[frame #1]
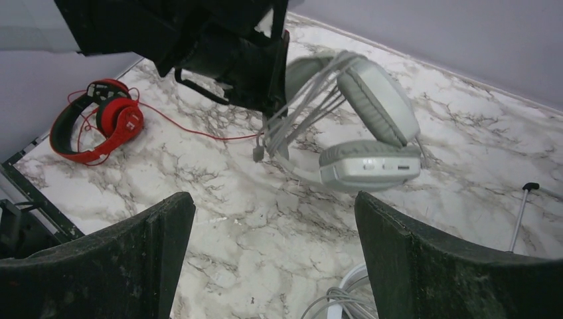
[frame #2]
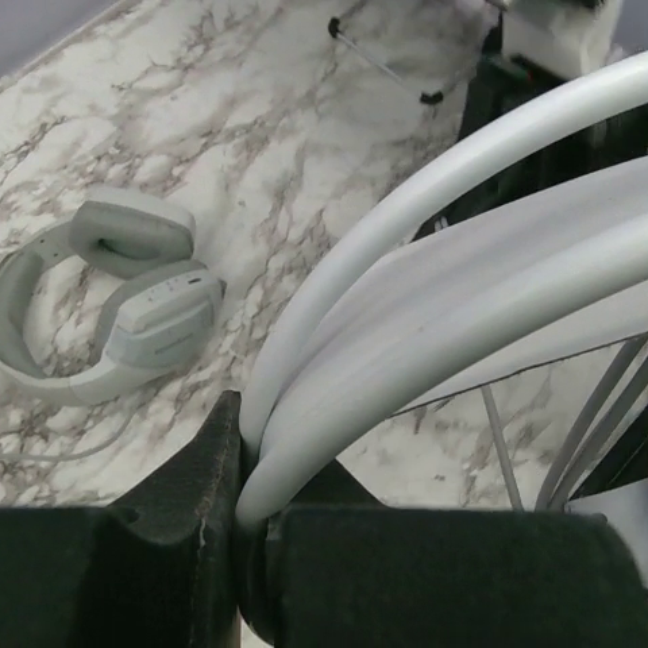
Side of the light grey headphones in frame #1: right.
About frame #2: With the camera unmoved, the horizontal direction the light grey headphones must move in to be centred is right.
